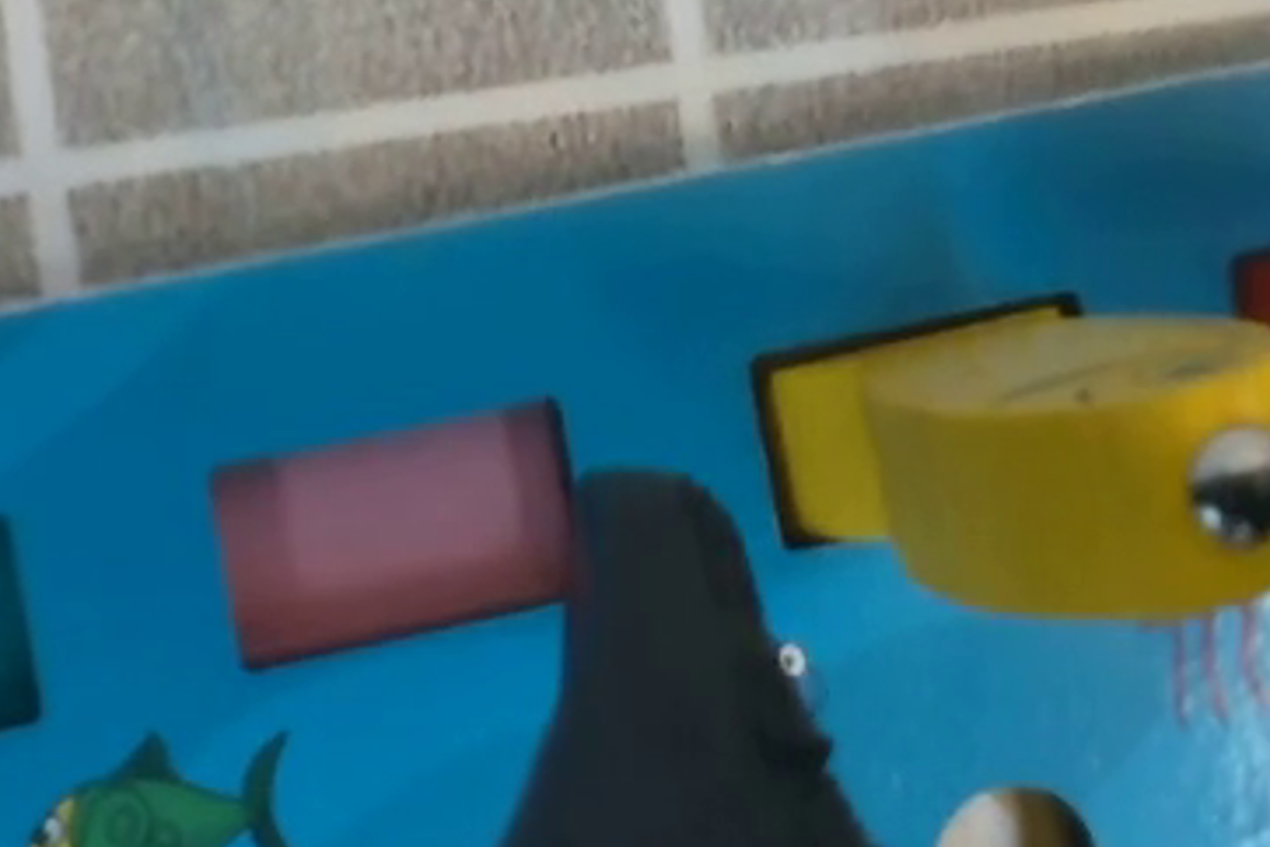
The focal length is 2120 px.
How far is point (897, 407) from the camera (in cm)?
13.3
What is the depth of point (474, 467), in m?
0.149
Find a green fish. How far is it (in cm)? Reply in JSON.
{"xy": [134, 831], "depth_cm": 14.4}
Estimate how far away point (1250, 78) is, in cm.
15.5
